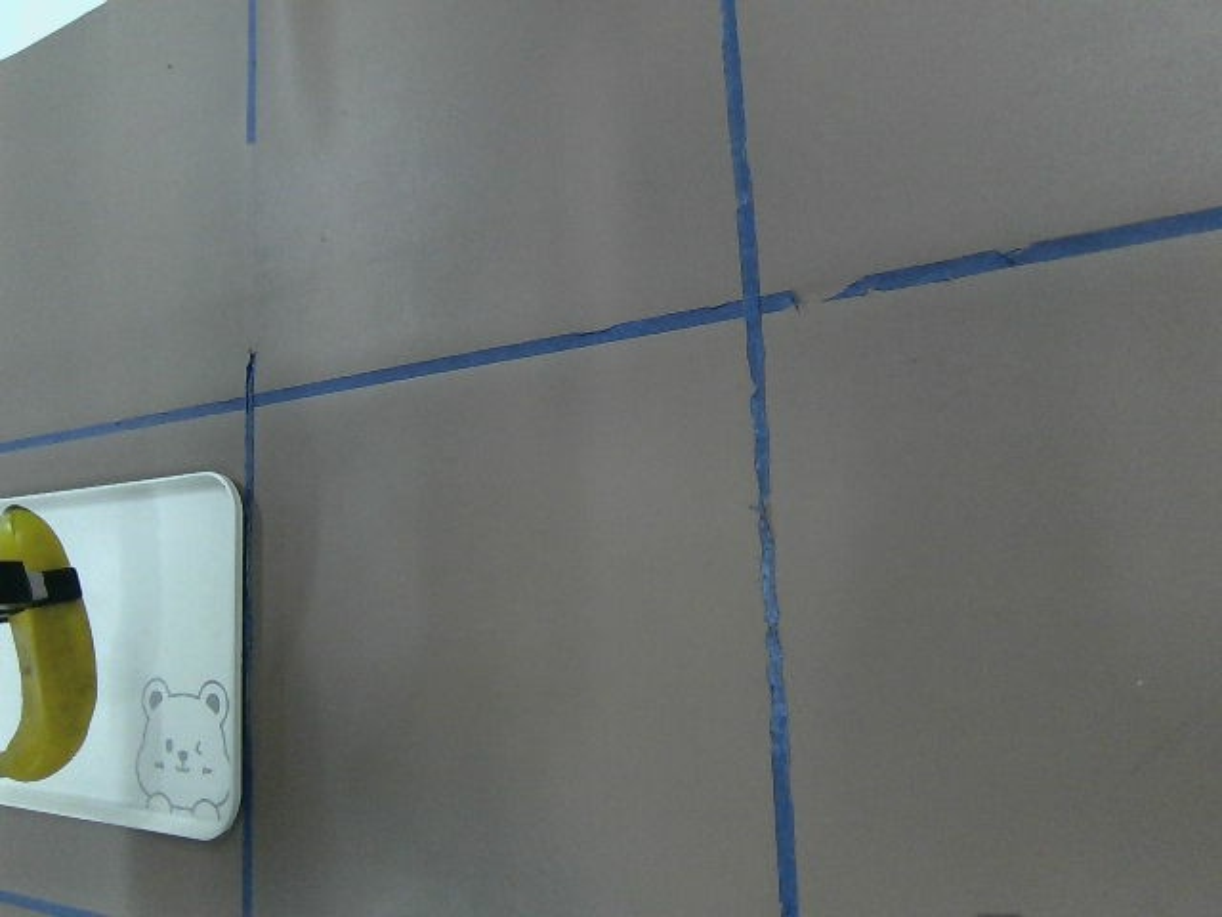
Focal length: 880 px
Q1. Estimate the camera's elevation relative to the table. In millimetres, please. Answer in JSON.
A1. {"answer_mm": 449}

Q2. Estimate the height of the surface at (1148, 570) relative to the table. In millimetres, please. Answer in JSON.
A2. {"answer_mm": 0}

